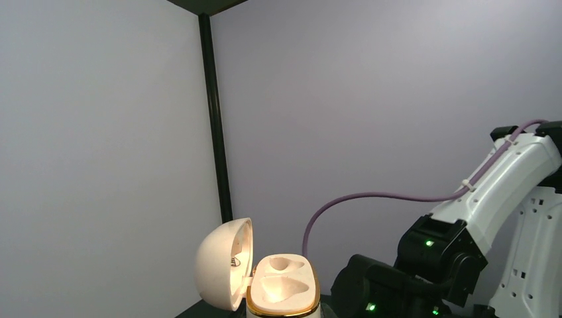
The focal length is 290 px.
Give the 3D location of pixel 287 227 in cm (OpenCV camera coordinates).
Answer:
(1.4, 20.4, 89.2)

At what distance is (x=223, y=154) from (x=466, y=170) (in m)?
0.701

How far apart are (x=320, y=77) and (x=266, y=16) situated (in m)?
0.264

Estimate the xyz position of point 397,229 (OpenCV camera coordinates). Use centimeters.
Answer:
(29.1, 17.4, 73.2)

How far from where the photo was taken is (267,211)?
3.030ft

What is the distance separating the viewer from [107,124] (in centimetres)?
66.5

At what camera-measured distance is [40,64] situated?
55.6 cm

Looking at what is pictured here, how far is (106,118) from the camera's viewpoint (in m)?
0.666

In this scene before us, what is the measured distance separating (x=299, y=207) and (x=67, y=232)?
1.856 ft

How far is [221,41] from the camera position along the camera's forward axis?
0.956 metres

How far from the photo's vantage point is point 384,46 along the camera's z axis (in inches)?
28.13

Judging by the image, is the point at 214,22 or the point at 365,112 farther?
the point at 214,22

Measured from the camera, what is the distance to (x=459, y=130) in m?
0.653

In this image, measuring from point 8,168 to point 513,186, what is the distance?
0.789 m

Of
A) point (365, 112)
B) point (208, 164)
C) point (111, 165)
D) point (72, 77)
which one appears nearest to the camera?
point (72, 77)

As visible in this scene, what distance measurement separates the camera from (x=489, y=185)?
34.5cm

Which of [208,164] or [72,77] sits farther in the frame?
[208,164]

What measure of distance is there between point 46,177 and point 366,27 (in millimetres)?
790

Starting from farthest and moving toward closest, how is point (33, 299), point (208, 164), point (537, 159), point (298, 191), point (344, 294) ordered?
point (208, 164)
point (298, 191)
point (33, 299)
point (537, 159)
point (344, 294)

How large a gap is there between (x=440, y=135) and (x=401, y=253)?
42.7cm

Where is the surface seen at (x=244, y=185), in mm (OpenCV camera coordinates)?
(-131, 81, 960)

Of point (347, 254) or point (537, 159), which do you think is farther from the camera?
point (347, 254)

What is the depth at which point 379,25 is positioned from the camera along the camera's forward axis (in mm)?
715
